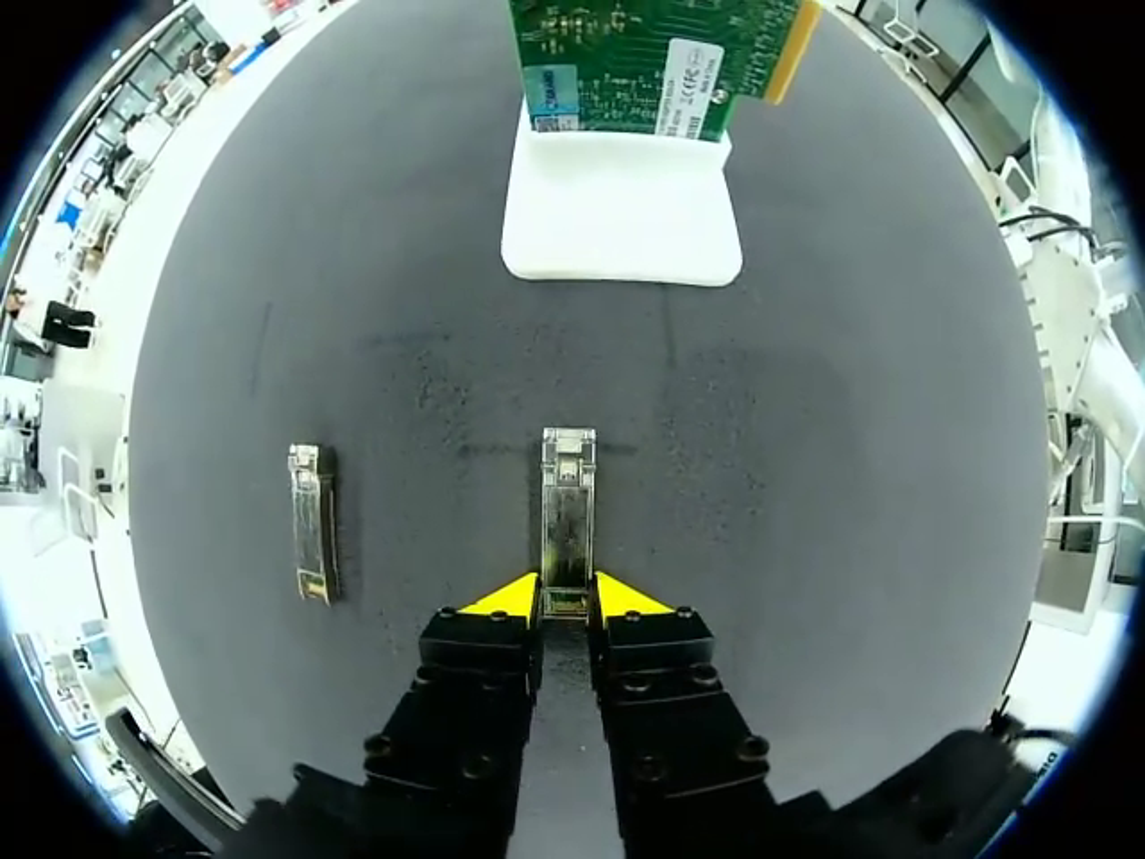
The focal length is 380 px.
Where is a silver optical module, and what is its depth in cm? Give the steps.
Position in the image: (568, 500)
Edge pixels: (541, 523), (594, 523)
Apparent span = 594 − 541 = 53 px
Real span ≈ 1.5 cm
Depth = focal length × real span / apparent span = 380 × 1.5 / 53 = 10.8 cm
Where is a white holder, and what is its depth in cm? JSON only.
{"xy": [623, 217], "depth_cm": 11.1}
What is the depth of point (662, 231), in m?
0.110
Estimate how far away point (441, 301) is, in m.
0.115
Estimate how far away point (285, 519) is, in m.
0.110
